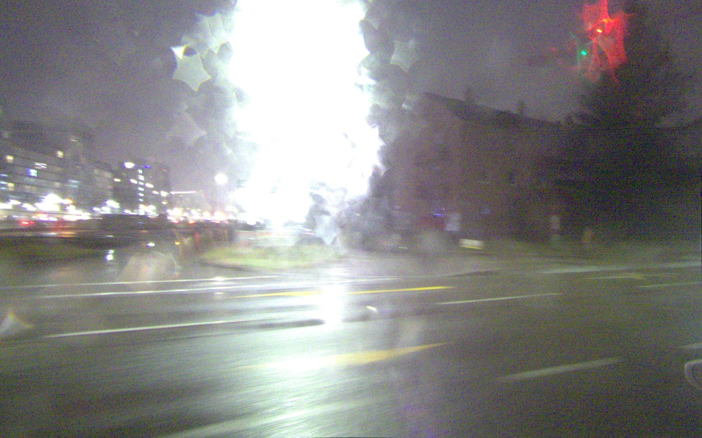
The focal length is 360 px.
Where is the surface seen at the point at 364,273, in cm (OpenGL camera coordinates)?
(32, -147, -1073)

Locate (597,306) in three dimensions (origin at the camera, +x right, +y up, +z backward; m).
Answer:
(4.50, -1.50, -6.65)

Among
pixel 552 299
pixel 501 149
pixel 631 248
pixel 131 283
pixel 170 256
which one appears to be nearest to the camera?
pixel 552 299

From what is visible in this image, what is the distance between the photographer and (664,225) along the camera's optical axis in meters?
24.9

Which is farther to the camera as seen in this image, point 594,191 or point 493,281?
point 594,191

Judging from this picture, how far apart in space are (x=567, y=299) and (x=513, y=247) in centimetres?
1111

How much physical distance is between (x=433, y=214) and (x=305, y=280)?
77.0ft

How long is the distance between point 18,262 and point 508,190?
105 feet

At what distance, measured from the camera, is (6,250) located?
1406 centimetres

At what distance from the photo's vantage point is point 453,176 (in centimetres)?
2929

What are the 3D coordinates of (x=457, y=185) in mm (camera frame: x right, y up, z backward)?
(8361, 2832, -28977)

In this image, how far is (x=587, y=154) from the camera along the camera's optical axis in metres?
28.5

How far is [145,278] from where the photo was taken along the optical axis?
9759 mm

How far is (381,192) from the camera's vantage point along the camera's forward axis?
56248 mm

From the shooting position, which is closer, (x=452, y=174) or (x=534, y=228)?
(x=534, y=228)

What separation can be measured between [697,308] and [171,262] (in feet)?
50.3

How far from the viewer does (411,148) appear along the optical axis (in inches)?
1345

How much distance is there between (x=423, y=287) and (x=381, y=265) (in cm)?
398

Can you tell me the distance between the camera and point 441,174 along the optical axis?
30.5m

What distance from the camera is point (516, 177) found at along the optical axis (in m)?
32.1

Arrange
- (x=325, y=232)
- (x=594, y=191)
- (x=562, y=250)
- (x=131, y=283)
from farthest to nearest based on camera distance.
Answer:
(x=325, y=232), (x=594, y=191), (x=562, y=250), (x=131, y=283)

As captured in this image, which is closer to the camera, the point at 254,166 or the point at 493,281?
the point at 493,281

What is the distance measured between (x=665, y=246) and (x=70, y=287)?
29.1 meters
